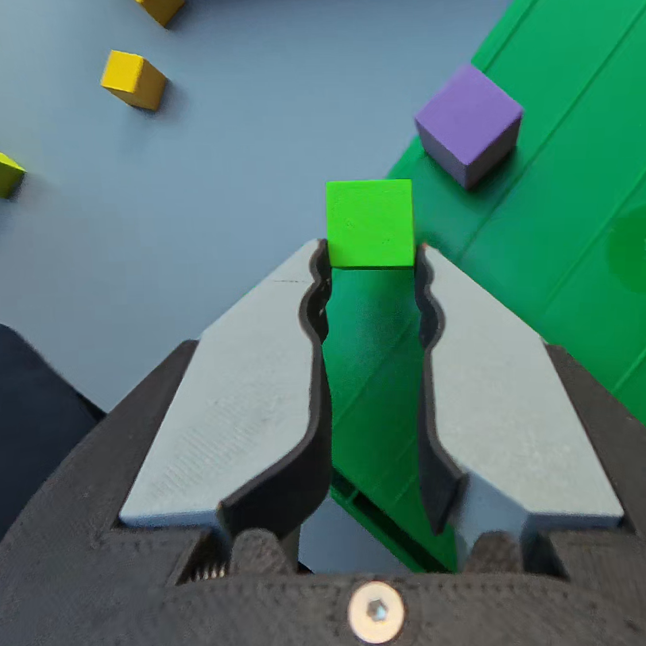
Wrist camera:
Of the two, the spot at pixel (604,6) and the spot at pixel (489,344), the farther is the spot at pixel (604,6).
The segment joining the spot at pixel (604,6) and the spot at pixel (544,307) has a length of 11 centimetres.
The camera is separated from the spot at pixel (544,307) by 15 centimetres.
